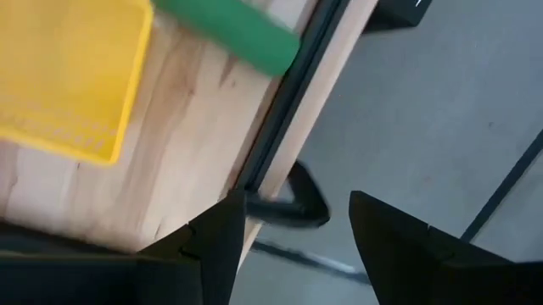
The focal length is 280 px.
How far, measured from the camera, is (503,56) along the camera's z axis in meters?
1.191

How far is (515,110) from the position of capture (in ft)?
4.249

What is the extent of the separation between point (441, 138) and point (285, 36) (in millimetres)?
1336

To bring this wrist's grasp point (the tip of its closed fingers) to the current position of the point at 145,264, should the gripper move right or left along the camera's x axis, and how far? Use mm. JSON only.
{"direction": "left", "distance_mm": 28}

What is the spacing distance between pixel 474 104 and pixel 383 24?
0.930 m

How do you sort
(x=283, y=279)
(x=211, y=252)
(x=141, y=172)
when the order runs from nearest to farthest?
(x=211, y=252) < (x=141, y=172) < (x=283, y=279)

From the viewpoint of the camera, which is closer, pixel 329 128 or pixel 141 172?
pixel 141 172

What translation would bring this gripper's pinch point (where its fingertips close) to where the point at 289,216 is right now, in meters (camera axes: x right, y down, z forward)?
(0.006, 0.038, 0.144)

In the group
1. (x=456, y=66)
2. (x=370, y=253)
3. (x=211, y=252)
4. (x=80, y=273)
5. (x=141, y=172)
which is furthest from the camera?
(x=456, y=66)

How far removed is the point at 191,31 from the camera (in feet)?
0.733

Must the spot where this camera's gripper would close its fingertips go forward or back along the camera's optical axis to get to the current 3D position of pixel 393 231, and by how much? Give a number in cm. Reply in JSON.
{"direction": "back", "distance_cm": 3.5}

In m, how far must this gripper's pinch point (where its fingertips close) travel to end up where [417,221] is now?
0.044

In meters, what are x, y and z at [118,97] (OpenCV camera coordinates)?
(-0.128, -0.048, 0.230)

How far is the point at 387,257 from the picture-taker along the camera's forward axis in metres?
0.077

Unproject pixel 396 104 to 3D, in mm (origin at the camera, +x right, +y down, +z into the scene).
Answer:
(542, -216, 1193)

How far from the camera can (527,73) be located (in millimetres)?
1236

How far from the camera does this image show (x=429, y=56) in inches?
44.79

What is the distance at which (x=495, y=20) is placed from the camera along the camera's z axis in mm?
1127

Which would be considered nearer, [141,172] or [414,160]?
[141,172]

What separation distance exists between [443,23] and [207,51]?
1.223 meters

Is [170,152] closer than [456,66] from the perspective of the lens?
Yes

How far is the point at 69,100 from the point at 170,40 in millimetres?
97

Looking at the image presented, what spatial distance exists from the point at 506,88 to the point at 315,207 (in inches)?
57.37

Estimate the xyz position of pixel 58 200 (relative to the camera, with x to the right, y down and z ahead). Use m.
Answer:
(-0.204, 0.044, 0.262)

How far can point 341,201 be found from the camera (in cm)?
133.1

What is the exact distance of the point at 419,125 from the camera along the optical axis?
1.246m

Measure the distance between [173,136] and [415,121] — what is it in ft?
4.052
